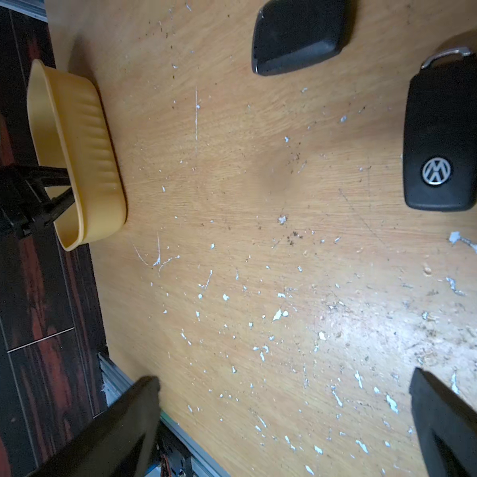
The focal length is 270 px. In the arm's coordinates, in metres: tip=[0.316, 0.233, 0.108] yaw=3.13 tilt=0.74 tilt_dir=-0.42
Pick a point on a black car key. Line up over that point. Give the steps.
Black car key: pixel (447, 98)
Going straight down, the gripper lands at: (382, 296)
Gap right in the picture ≈ 0.028 m
Gap up in the picture ≈ 0.102 m
Picture right, in the arm's axes = (cos(yaw), sin(yaw)) = (cos(3.13), sin(3.13)) = (-1.000, 0.012)
Picture up, in the arm's axes = (-sin(yaw), cos(yaw)) = (-0.012, -1.000)
Move = gap right * picture right + gap up * picture up = 0.028 * (-1.000, 0.012) + 0.102 * (-0.012, -1.000) = (-0.029, -0.102) m
New position = tip + move = (0.316, 0.233) + (-0.029, -0.102) = (0.287, 0.131) m
Distance to move = sqrt((-0.029)^2 + (-0.102)^2) = 0.106 m
Lined up before moving (within 0.02 m)? 0.106 >= 0.02, so no
